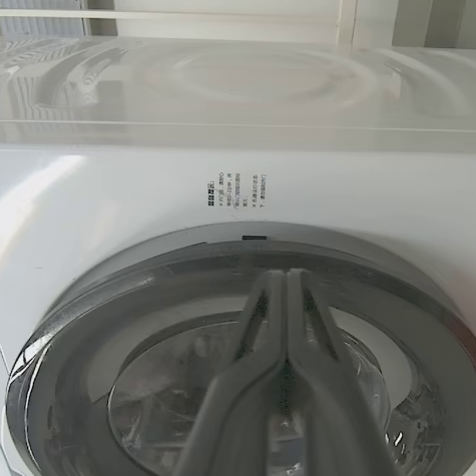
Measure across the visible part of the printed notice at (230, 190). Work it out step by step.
Actual size ≈ 4.5 cm
Endpoints: (206, 190), (267, 190)
Apparent size = 267 − 206 = 61 px
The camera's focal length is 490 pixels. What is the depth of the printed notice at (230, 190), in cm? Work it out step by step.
Distance = focal length × actual size ÷ apparent size = 490 × 4.5 ÷ 61 = 36.1 cm
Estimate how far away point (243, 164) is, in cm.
35.6
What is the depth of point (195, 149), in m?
0.352
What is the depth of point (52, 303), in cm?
41.3
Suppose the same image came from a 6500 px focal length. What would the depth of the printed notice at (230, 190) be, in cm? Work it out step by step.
Distance = focal length × actual size ÷ apparent size = 6500 × 4.5 ÷ 61 = 479.5 cm
